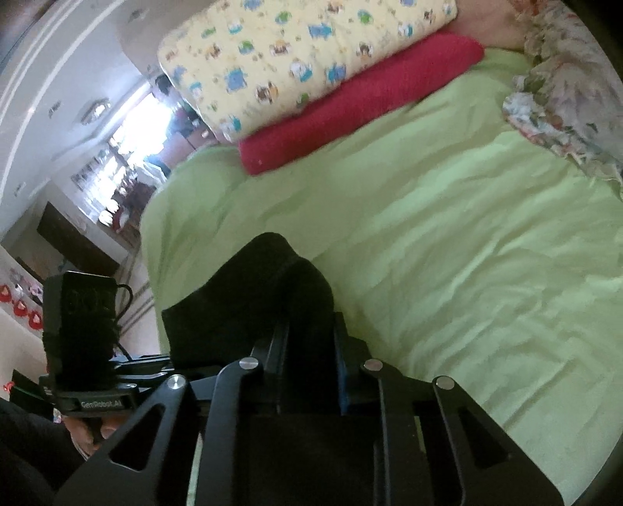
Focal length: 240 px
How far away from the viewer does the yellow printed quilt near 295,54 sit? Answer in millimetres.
Somewhere near 234 mm.
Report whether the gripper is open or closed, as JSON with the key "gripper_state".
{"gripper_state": "open"}
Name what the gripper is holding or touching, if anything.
a piece of black fabric
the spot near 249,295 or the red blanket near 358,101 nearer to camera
The spot near 249,295 is in front.
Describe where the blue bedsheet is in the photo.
The bedsheet is light green, not blue; it covers the bed across the middle and right.
